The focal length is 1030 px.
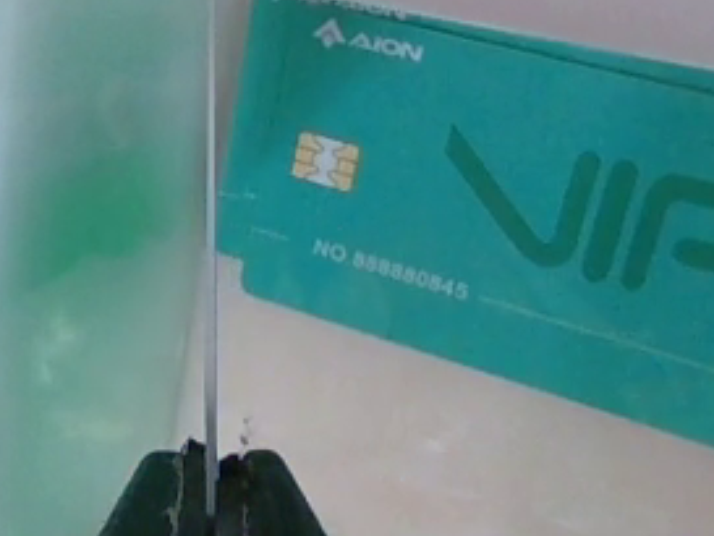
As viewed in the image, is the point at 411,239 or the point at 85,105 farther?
the point at 411,239

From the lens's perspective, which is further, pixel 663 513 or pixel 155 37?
pixel 663 513

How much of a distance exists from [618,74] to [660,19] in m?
0.069

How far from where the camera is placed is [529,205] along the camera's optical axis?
0.564ft

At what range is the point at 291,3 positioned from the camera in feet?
0.564

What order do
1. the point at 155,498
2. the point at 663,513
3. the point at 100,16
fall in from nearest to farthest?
the point at 155,498 < the point at 100,16 < the point at 663,513

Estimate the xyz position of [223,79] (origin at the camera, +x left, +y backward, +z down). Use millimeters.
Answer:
(23, -178, -33)

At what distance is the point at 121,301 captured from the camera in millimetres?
161

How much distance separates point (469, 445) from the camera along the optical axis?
0.191 metres

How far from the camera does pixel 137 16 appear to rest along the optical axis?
13.9 cm

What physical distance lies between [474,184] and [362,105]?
0.023 m

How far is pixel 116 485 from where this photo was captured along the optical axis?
7.13 inches

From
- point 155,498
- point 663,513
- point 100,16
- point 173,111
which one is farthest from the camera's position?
point 663,513

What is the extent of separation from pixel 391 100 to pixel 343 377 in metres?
0.052

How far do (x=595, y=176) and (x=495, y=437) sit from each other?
50 mm

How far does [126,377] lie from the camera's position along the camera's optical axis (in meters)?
0.172

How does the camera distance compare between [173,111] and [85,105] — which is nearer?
[85,105]

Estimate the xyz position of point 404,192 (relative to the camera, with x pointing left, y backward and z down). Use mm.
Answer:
(-8, -176, -13)

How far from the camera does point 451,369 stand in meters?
0.187

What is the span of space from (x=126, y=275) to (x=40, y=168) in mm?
39

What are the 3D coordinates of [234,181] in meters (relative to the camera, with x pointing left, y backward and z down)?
(0.022, -0.183, -0.015)

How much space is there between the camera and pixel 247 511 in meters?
0.082

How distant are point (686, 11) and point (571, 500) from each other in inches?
4.44
